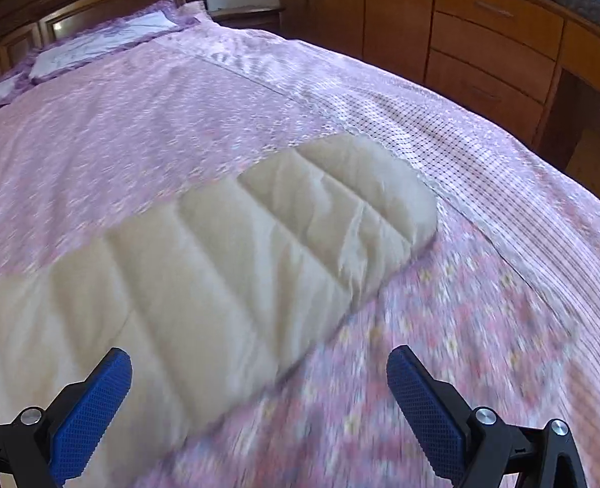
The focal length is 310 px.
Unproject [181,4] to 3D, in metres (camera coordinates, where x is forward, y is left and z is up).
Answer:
(1.210, 0.567, 1.300)

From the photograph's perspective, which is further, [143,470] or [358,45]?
[358,45]

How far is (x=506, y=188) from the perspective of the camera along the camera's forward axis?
23.0 cm

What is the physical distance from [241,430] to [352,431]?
0.161ft

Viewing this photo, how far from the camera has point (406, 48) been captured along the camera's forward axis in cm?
110.5

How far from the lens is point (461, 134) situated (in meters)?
0.281

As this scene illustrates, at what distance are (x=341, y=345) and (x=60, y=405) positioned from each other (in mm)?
124

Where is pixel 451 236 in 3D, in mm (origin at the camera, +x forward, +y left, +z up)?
(194, -103, 7)

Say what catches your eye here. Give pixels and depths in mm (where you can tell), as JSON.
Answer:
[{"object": "big bed", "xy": [169, 102], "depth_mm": 373}, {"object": "dark wood headboard", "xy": [23, 10]}]

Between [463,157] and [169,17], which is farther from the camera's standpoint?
[169,17]

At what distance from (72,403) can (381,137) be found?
292mm

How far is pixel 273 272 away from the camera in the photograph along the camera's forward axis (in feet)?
0.518

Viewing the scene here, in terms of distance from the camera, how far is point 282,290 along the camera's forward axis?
153 millimetres

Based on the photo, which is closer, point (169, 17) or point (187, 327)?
point (187, 327)

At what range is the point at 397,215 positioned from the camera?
188 mm

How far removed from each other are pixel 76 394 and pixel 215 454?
0.229 ft

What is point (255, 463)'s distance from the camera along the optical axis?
106 millimetres

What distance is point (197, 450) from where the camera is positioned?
0.352 ft
